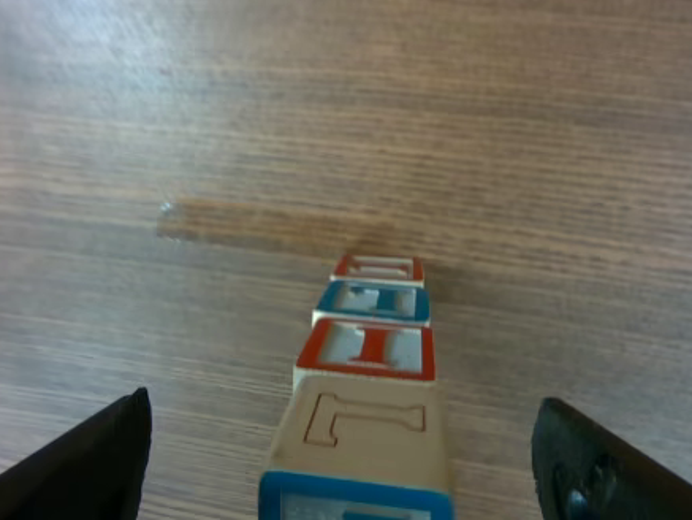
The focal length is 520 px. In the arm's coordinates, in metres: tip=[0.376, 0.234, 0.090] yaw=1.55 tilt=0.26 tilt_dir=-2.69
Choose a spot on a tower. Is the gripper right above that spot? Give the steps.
Tower: at (363, 365)
Spot straight below the gripper: (340, 422)
Offset right in the picture ≈ 0.003 m
Offset up in the picture ≈ 0.004 m
Picture right, in the arm's axes = (cos(yaw), sin(yaw)) = (cos(1.55), sin(1.55)) = (0.021, 1.000)
Picture up, in the arm's axes = (-sin(yaw), cos(yaw)) = (-1.000, 0.021)
Move = offset right * picture right + offset up * picture up = 0.003 * (0.021, 1.000) + 0.004 * (-1.000, 0.021) = (-0.004, 0.003) m
New position = tip + move = (0.376, 0.234) + (-0.004, 0.003) = (0.372, 0.237) m
Length of the move = sqrt((-0.004)^2 + 0.003^2) = 0.005 m
Lined up (within 0.02 m)? 0.005 < 0.02, so yes
